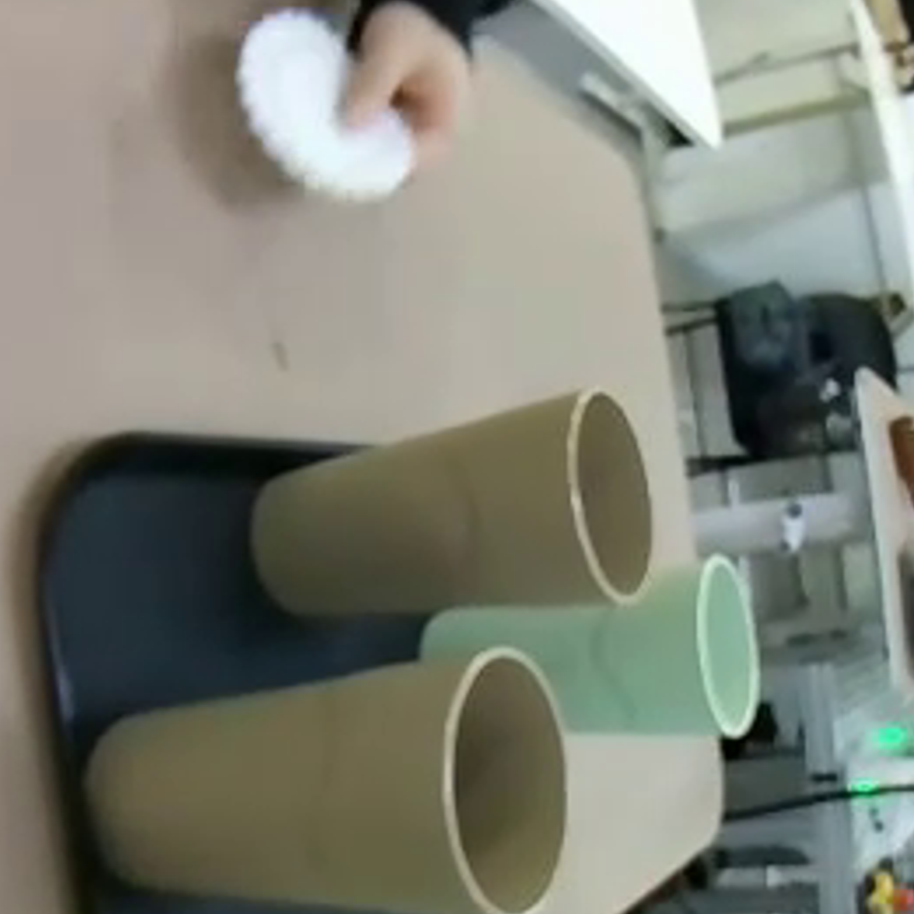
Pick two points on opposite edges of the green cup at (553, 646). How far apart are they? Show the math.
True size ≈ 17.4 cm
Edge pixels: (421, 646), (758, 646)
Apparent size = 758 − 421 = 337 px
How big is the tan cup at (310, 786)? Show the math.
True size ≈ 16.7 cm
Edge pixels: (89, 786), (565, 786)
Apparent size = 565 − 89 = 476 px
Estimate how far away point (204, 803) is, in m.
0.409
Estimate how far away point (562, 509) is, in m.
0.460
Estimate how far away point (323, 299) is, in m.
0.618
